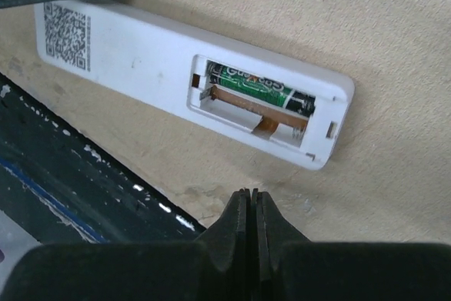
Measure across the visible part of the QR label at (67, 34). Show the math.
True span ≈ 2.5 cm
Edge pixels: (67, 8), (67, 63)
Span in the image = 63 − 8 = 55 px
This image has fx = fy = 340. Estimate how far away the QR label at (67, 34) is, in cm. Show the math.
Depth = focal length × true span ÷ span in the image = 340 × 2.5 ÷ 55 = 15.5 cm
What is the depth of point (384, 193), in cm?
14.3
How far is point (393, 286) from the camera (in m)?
0.031
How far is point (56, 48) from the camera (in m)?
0.157
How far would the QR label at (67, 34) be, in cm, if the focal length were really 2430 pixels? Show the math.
Depth = focal length × true span ÷ span in the image = 2430 × 2.5 ÷ 55 = 110.5 cm
